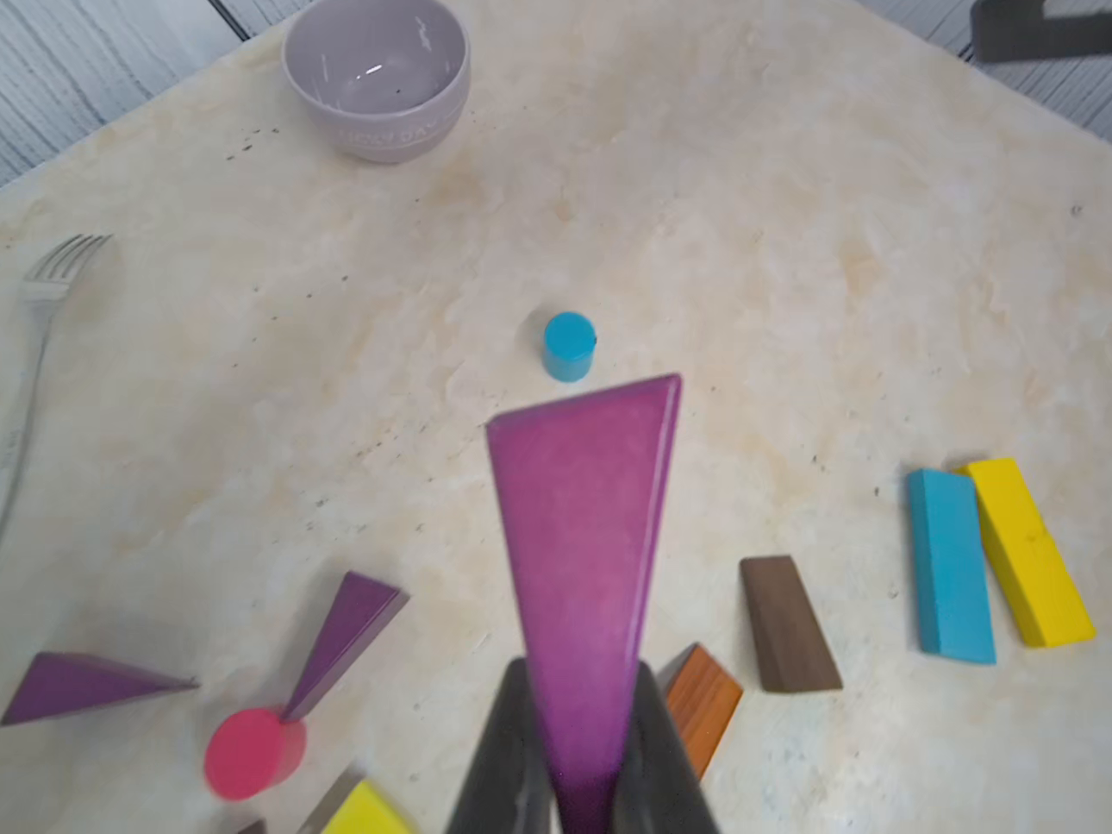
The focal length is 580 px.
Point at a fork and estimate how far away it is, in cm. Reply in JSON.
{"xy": [50, 279], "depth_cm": 32.6}
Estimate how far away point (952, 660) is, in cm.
28.8
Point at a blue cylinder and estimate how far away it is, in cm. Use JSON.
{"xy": [567, 343], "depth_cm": 31.6}
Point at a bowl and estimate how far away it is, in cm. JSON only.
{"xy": [377, 55], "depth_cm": 39.1}
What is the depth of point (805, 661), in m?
0.27
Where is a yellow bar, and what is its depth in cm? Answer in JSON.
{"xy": [1027, 562], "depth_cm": 30.3}
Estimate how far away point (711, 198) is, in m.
0.41
